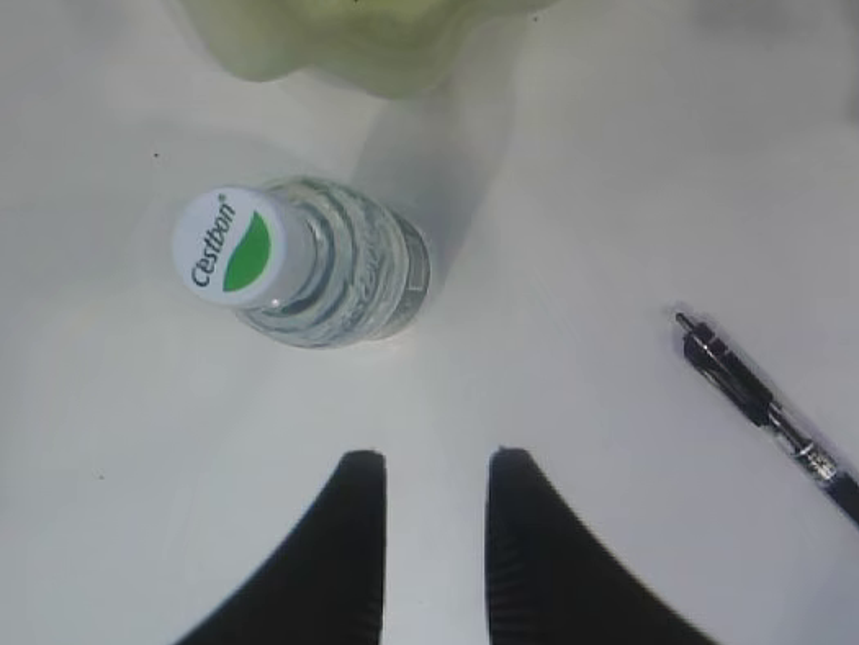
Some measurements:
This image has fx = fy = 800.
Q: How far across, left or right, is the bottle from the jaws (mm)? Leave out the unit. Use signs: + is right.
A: -32
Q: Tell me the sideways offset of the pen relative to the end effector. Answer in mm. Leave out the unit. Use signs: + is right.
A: 120
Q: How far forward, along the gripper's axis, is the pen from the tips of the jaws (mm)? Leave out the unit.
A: 216
